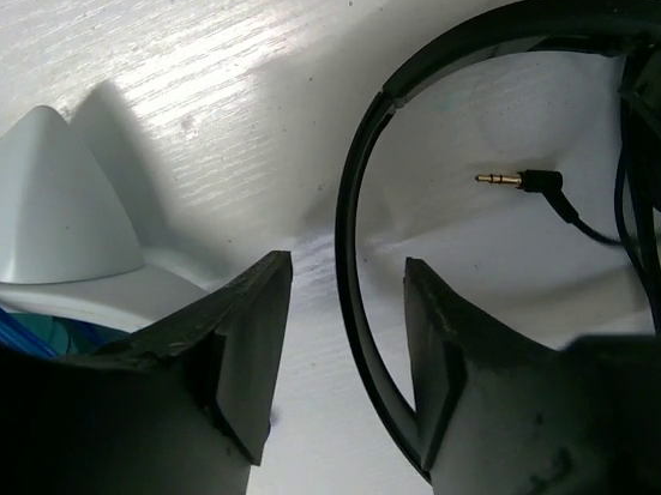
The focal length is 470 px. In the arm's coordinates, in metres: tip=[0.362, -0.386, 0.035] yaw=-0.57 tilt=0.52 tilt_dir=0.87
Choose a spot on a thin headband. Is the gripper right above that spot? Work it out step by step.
Thin headband: pixel (348, 209)
Going straight down, the gripper lands at: (344, 264)
Error right in the picture ≈ 0.001 m
Error up in the picture ≈ 0.022 m
Picture right, in the arm's axes = (cos(yaw), sin(yaw)) = (cos(-0.57), sin(-0.57)) = (0.842, -0.540)
Picture up, in the arm's axes = (-sin(yaw), cos(yaw)) = (0.540, 0.842)
Move = error right × picture right + error up × picture up = 0.001 × (0.842, -0.540) + 0.022 × (0.540, 0.842) = (0.013, 0.018) m
Goal = tip + move = (0.362, -0.386) + (0.013, 0.018) = (0.375, -0.368) m
Distance to move = √(0.013² + 0.018²) = 0.022 m
Lined up (within 0.02 m)? 0.022 ≥ 0.02, so no
